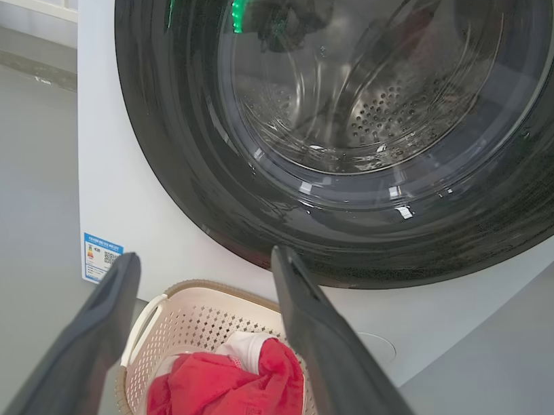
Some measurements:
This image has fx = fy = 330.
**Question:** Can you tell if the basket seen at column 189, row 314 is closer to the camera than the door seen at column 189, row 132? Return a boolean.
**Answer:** False

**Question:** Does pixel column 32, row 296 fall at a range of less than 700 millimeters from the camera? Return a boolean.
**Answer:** True

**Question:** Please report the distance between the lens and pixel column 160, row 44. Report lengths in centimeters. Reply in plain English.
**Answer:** The range from the camera to pixel column 160, row 44 is 27.9 centimeters.

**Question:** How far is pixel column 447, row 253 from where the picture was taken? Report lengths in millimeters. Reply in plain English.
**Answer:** Pixel column 447, row 253 is at a depth of 368 millimeters.

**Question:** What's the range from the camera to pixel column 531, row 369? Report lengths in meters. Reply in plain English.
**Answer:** Relative to the camera, pixel column 531, row 369 sits at a depth of 0.770 meters.

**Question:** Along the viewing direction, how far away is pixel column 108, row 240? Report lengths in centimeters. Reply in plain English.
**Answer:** From where the picture was taken, pixel column 108, row 240 is about 44.9 centimeters away.

